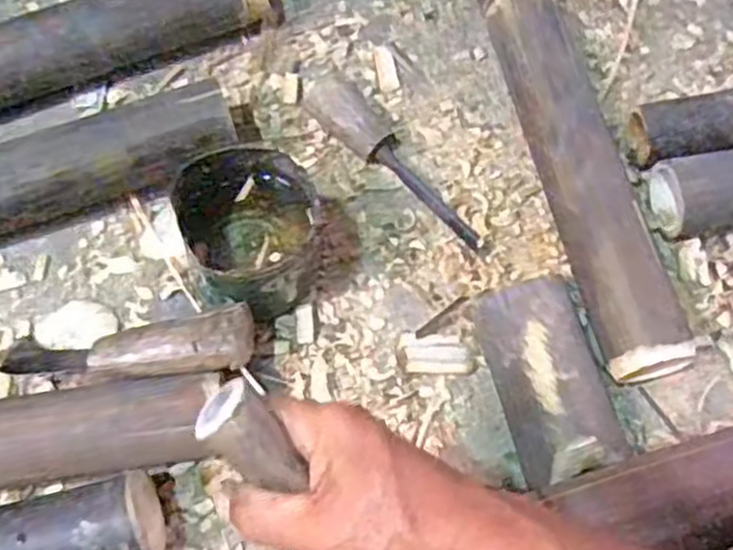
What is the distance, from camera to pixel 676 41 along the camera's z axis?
71.6 centimetres

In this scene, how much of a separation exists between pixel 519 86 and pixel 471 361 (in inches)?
9.05

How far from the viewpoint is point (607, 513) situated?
18.79 inches

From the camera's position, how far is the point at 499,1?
2.149 feet

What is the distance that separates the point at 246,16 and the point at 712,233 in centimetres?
43.7

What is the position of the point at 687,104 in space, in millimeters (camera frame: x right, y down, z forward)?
(262, -139, 627)

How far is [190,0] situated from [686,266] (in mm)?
472

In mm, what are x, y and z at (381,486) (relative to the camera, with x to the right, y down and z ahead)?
(7, 94, 342)

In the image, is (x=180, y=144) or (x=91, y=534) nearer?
(x=91, y=534)

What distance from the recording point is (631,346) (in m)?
0.551

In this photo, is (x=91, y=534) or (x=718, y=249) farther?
(x=718, y=249)

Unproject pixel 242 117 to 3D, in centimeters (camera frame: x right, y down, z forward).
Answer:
(-11.0, -14.0, 68.3)

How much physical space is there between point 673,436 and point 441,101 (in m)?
0.341

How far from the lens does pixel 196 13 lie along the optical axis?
662mm

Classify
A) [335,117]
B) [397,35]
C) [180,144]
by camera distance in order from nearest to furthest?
[180,144], [335,117], [397,35]

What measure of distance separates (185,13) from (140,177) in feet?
0.560

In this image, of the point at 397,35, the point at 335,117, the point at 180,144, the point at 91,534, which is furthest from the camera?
the point at 397,35

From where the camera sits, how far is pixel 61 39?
0.645m

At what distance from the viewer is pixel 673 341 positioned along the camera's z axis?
54.8cm

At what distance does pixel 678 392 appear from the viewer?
596mm

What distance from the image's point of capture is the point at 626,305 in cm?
56.1

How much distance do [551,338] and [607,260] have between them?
0.075 meters
